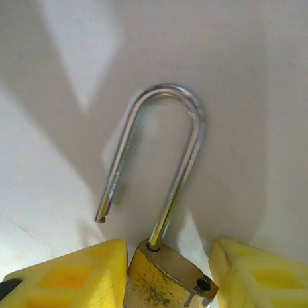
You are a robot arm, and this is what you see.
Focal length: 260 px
The hand-frame displacement from the fingertips to the padlock at (161,285) is 0.004m to the left, 0.001m down and 0.013m back.
